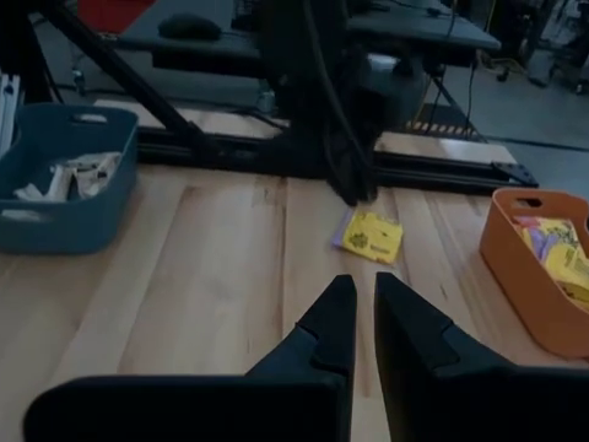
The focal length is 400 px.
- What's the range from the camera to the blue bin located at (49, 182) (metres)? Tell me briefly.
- 0.511m, roughly.
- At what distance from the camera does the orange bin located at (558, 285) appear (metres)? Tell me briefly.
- It's about 0.358m away.
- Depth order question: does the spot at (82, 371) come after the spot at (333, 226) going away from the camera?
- No
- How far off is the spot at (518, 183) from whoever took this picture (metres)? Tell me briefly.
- 0.622m, roughly.
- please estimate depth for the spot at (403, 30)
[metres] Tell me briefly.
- Estimated at 0.803m.
